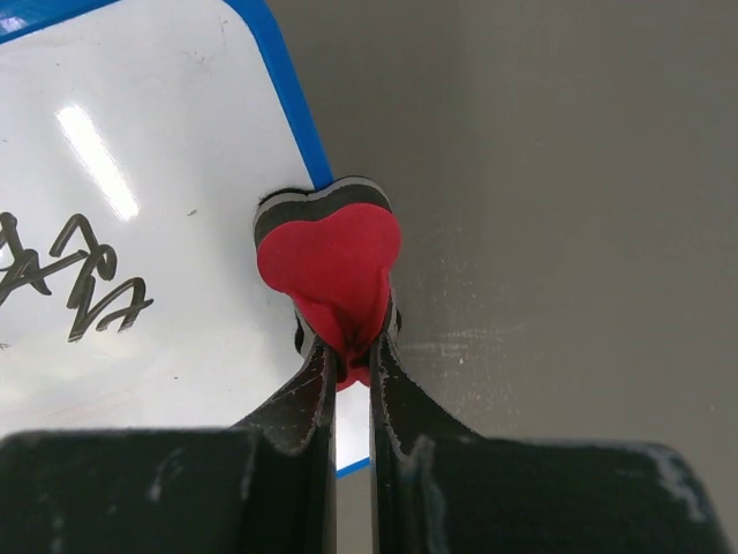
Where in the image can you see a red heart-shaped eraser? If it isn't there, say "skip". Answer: (334, 256)
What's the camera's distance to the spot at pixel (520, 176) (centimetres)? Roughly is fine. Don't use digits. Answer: twenty-three centimetres
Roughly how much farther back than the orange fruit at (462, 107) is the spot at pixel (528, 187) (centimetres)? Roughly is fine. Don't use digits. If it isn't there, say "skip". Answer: skip
